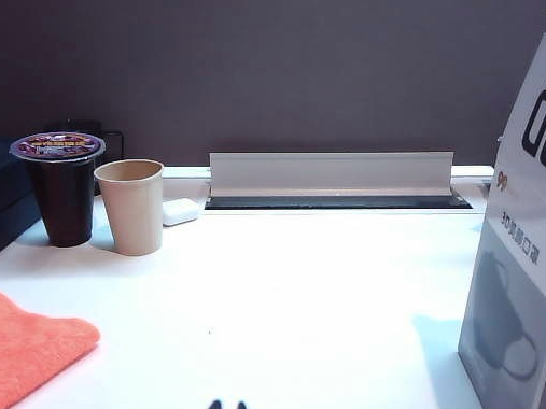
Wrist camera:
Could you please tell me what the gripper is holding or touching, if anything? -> The gripper does not appear to be holding or touching anything.
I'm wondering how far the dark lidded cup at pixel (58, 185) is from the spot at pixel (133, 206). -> Approximately 8.3 centimeters.
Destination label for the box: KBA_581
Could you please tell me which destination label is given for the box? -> The destination label given for the box is KBA_581.
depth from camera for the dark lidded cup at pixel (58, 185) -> Approximately 52.5 centimeters.
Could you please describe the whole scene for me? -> A white tabletop stands in front of a dark grey partition, with a dark sealed cup and a tan cup towards the left and a small white object beside them. An orange cloth lies at the lower left, and a white and grey box with printed writing stands at the right. The middle of the table is mostly clear.
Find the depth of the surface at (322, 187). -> Approximately 75.3 centimeters.
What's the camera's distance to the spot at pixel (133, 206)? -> Approximately 51.9 centimeters.
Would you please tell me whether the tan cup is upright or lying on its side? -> The tan cup is standing upright.
